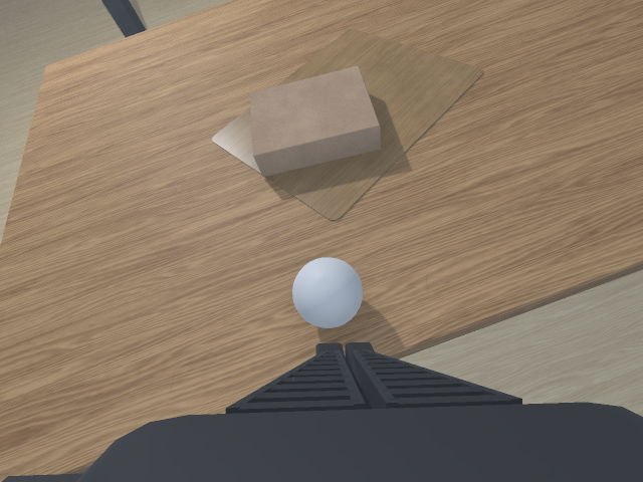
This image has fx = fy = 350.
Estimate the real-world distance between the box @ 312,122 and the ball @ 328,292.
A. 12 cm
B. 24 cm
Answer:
B
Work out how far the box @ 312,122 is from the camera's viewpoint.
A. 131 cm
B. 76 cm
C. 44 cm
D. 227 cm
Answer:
C
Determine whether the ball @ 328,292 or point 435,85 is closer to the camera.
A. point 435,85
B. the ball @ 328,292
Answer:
B
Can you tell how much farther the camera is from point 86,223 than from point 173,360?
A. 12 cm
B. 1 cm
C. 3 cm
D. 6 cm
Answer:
A
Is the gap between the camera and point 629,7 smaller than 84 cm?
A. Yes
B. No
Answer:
A
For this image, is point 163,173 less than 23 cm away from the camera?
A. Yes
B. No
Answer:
B
